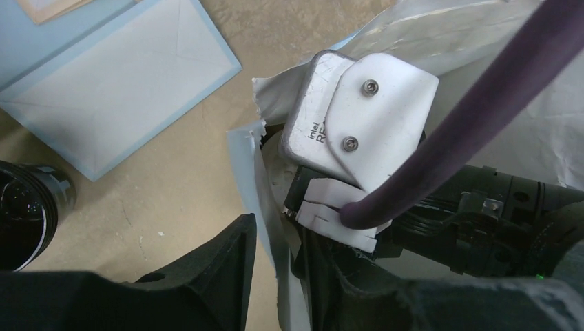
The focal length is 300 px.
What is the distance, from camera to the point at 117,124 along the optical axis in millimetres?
309

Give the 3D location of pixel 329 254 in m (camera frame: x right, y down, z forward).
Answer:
(0.010, 0.026, 0.090)

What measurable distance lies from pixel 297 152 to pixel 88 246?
0.330 meters

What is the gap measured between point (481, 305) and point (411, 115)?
0.259 ft

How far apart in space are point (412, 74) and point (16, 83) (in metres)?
0.340

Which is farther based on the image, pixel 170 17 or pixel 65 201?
pixel 170 17

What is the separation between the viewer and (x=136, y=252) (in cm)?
33.8

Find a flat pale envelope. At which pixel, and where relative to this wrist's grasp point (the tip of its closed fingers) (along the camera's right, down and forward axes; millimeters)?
[117, 103], offset (-178, -92, 157)

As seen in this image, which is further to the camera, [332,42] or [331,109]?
[332,42]

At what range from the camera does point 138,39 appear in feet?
0.993

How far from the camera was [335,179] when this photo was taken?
10.4 centimetres

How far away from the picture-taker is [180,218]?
0.351m

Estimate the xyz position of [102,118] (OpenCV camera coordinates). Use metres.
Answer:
(-0.199, -0.051, 0.302)

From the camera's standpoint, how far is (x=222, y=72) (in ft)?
1.128

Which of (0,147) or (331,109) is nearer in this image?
(331,109)

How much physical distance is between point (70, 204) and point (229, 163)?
6.44 inches

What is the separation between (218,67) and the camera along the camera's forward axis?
0.340 metres

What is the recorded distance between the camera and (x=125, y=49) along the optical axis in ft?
0.983
